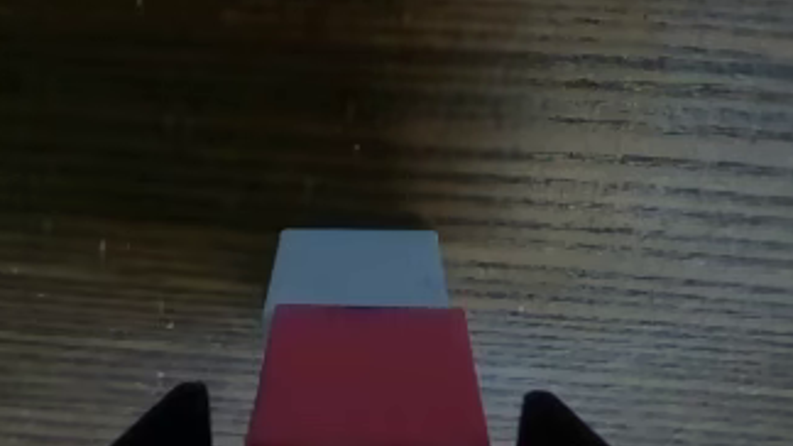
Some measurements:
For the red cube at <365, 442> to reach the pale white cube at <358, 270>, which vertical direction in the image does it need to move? Up
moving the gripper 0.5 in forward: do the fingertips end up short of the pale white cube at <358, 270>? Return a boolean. True
